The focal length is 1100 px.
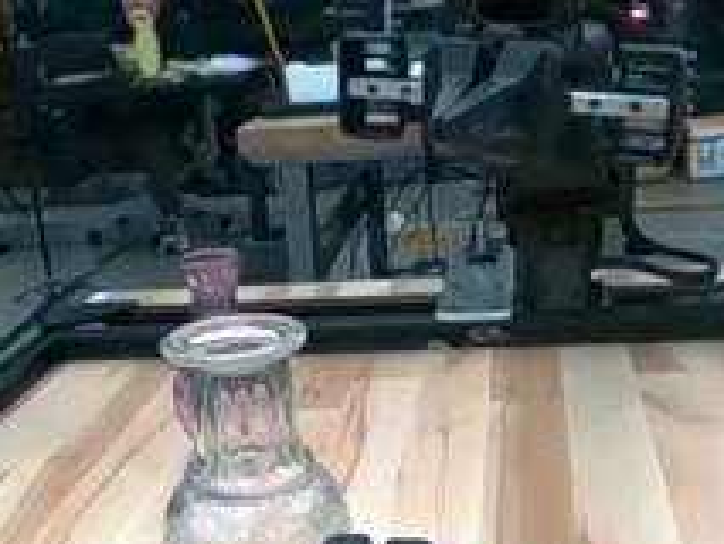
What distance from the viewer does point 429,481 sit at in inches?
22.01

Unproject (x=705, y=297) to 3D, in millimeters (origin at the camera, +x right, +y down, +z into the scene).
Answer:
(229, 19, 762)

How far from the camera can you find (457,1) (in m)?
0.602

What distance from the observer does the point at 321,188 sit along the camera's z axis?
7.773 ft

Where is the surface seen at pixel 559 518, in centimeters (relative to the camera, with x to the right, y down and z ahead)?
(9.1, 11.5, 51.2)

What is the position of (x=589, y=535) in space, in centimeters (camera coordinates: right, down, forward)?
(10.2, 11.9, 49.5)

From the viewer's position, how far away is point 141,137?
427.1cm

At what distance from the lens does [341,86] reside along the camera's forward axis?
623 mm

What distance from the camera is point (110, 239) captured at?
464.2 cm

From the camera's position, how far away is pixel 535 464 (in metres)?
0.573

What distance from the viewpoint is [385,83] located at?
61.8cm

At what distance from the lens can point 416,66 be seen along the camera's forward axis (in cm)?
61.2
